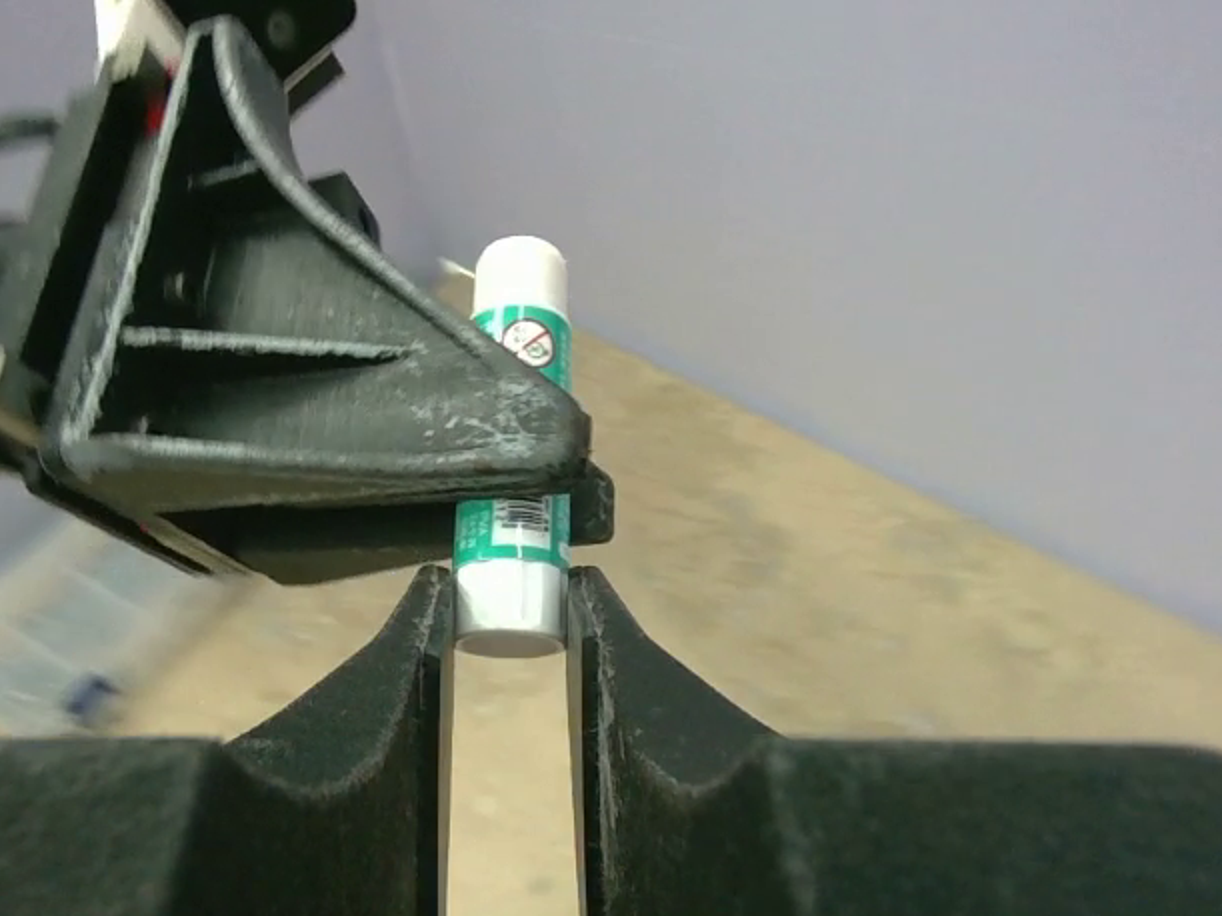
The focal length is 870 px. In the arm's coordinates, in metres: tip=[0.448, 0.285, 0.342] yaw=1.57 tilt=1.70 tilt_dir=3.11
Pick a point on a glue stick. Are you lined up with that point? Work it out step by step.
Glue stick: pixel (511, 531)
Going straight down, the gripper lands at: (512, 645)
Error right in the picture ≈ 0.004 m
Error up in the picture ≈ 0.006 m
Picture right, in the arm's axes = (cos(yaw), sin(yaw)) = (cos(1.57), sin(1.57)) = (0.001, 1.000)
Picture up, in the arm's axes = (-sin(yaw), cos(yaw)) = (-1.000, 0.001)
Move = error right × picture right + error up × picture up = 0.004 × (0.001, 1.000) + 0.006 × (-1.000, 0.001) = (-0.006, 0.004) m
Goal = tip + move = (0.448, 0.285) + (-0.006, 0.004) = (0.442, 0.289) m
Distance to move = √((-0.006)² + 0.004²) = 0.007 m
Lined up (within 0.02 m)? 0.007 < 0.02, so yes
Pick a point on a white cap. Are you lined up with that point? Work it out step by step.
White cap: pixel (517, 279)
Going straight down, the gripper lands at: (512, 645)
Error right in the picture ≈ 0.009 m
Error up in the picture ≈ 0.048 m
Picture right, in the arm's axes = (cos(yaw), sin(yaw)) = (cos(1.57), sin(1.57)) = (0.001, 1.000)
Picture up, in the arm's axes = (-sin(yaw), cos(yaw)) = (-1.000, 0.001)
Move = error right × picture right + error up × picture up = 0.009 × (0.001, 1.000) + 0.048 × (-1.000, 0.001) = (-0.048, 0.009) m
Goal = tip + move = (0.448, 0.285) + (-0.048, 0.009) = (0.400, 0.294) m
Distance to move = √((-0.048)² + 0.009²) = 0.049 m
Lined up (within 0.02 m)? 0.049 ≥ 0.02, so no
